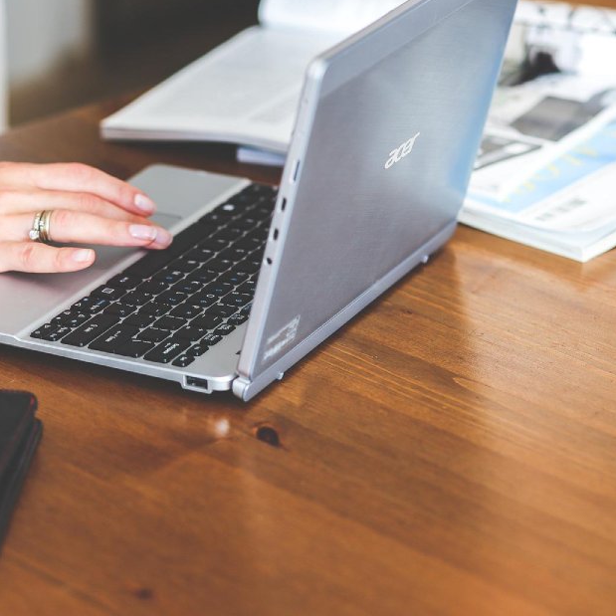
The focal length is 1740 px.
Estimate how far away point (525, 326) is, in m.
0.954
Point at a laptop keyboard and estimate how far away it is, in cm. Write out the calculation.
Location: (176, 290)
Opposite edges: (79, 347), (274, 204)
Apparent size = sqrt((274 - 79)**2 + (347 - 204)**2) = 242 px
Real size ~ 13.3 cm
Distance = focal length * real size / apparent size = 1740 * 13.3 / 242 = 95.6 cm
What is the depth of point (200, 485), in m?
0.830
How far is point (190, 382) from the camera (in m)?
0.888
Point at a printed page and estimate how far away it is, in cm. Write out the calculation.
Location: (229, 93)
Opposite edges: (104, 137), (341, 37)
Apparent size = sqrt((341 - 104)**2 + (137 - 37)**2) = 257 px
Real size ~ 18.2 cm
Distance = focal length * real size / apparent size = 1740 * 18.2 / 257 = 123.2 cm
